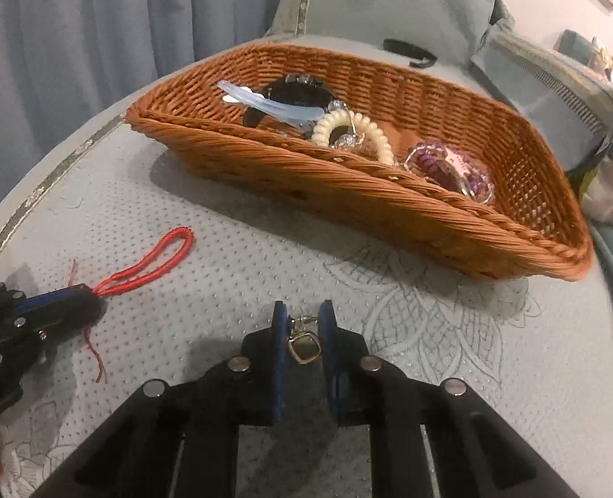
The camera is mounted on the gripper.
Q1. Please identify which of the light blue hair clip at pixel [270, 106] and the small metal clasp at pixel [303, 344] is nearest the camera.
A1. the small metal clasp

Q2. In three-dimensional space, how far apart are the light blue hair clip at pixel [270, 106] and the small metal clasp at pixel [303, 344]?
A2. about 5.6 in

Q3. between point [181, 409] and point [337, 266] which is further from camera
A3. point [337, 266]

